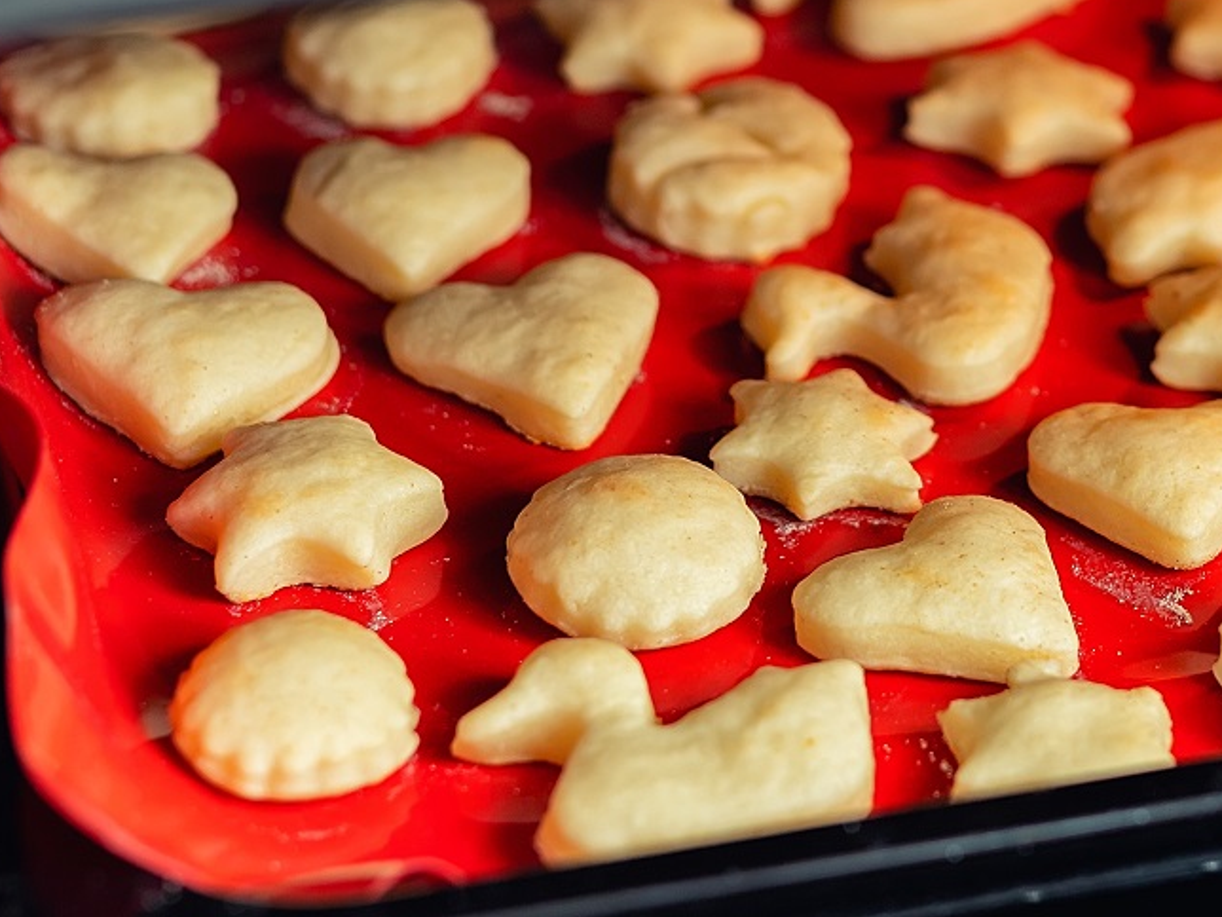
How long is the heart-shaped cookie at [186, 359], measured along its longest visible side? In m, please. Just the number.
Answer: 0.049
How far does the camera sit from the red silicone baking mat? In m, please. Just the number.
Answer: 0.859
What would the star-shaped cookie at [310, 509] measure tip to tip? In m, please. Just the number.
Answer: 0.045
